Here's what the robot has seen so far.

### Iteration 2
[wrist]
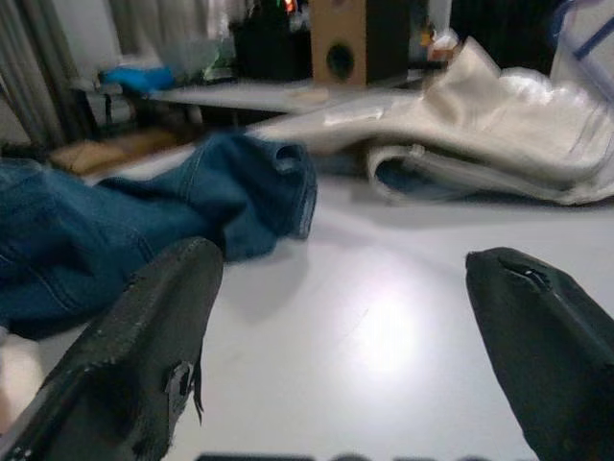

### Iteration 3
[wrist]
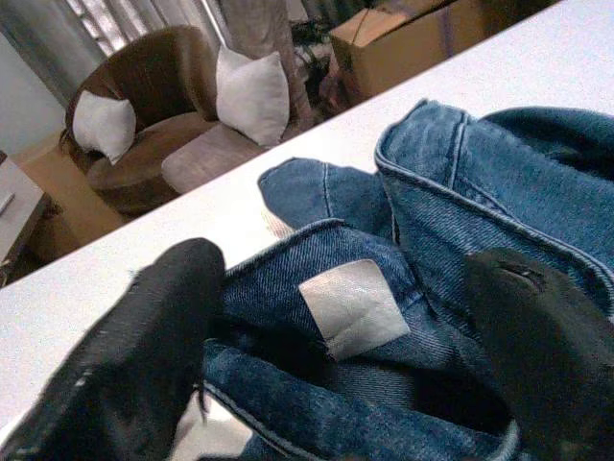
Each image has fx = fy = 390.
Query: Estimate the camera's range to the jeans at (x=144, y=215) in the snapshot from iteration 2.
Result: 12.5 inches
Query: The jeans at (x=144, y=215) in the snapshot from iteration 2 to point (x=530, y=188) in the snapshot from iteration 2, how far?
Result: 15.7 inches
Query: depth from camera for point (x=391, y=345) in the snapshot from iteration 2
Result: 10.4 inches
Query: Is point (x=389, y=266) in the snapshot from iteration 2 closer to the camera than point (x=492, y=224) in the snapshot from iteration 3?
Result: no
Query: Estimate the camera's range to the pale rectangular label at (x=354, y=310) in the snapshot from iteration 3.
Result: 4.8 inches
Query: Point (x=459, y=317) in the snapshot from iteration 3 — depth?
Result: 4.6 inches
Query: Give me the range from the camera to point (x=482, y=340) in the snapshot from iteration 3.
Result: 3.6 inches
